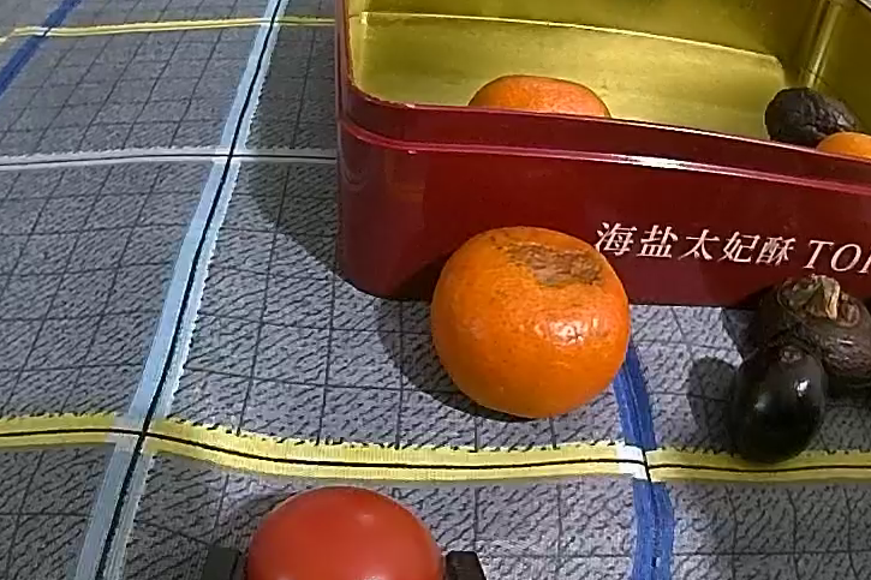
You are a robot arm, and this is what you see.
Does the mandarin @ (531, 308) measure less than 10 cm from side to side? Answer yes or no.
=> yes
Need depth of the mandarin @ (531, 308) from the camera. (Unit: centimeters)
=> 13.6 cm
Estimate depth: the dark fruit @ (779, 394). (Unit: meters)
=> 0.135 m
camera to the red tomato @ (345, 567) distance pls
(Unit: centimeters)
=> 10.4 cm
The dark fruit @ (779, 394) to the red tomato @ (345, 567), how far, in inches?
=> 3.9 in
